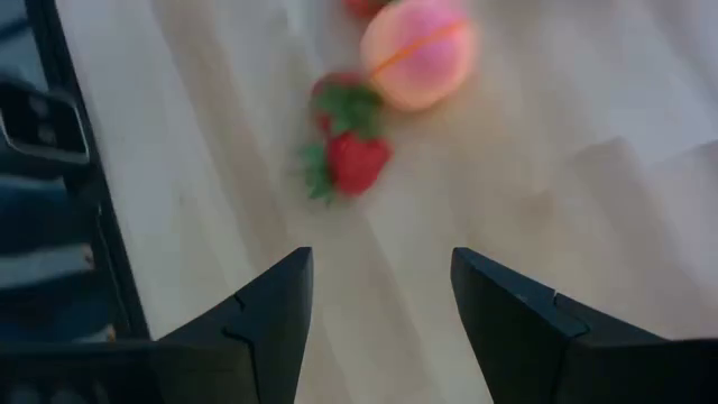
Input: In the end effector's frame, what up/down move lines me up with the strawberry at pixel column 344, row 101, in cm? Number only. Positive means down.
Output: -3.8
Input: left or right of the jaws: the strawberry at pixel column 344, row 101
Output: left
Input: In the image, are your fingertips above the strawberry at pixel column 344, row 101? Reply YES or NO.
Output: NO
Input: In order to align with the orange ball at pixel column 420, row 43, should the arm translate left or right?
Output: right
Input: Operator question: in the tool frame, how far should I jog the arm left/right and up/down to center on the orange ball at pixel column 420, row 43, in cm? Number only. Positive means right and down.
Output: 1.6, -6.4
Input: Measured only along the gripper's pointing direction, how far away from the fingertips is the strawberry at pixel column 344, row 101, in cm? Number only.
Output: 8.4
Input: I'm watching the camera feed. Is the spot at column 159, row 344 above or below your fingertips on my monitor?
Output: below
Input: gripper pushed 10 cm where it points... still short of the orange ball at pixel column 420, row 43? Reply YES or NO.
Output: NO
